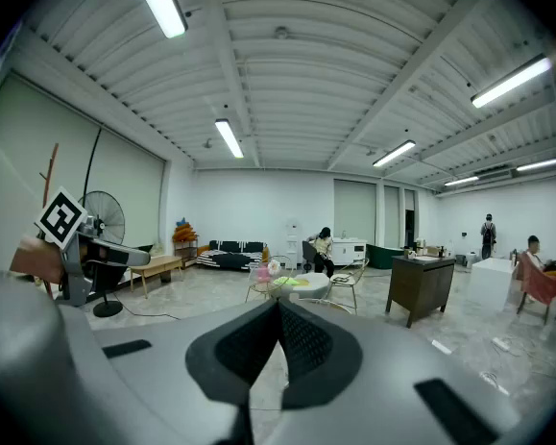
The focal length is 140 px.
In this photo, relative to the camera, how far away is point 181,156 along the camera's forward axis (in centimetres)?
304.7

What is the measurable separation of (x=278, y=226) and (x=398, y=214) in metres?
4.017

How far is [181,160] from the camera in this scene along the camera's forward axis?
304.0cm

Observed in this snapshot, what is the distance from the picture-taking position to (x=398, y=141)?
2181 millimetres

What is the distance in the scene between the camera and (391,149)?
2508mm

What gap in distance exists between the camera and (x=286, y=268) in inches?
138.96

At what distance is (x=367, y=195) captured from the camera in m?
3.995

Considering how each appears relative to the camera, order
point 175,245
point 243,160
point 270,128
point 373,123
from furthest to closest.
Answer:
point 243,160
point 175,245
point 270,128
point 373,123

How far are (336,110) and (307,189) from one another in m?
2.197

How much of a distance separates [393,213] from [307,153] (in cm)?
341.0

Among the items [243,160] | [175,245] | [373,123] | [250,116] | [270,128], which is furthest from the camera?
[243,160]

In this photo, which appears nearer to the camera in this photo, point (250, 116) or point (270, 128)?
point (250, 116)

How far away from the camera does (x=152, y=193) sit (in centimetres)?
250.4

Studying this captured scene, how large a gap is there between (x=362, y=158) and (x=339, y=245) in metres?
2.256

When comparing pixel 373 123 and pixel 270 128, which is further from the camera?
pixel 270 128

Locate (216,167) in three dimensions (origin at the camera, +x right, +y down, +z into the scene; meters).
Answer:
(-1.665, -1.494, 3.668)

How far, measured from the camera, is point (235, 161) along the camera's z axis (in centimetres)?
366.5

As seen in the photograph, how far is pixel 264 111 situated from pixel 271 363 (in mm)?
3003

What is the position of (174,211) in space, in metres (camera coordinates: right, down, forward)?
(-2.435, -0.267, 3.008)

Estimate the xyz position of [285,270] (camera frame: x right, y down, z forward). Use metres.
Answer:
(0.184, 1.158, 3.382)

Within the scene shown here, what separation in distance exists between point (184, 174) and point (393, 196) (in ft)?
20.473

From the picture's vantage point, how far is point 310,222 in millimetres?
3774

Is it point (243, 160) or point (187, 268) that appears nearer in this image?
point (187, 268)
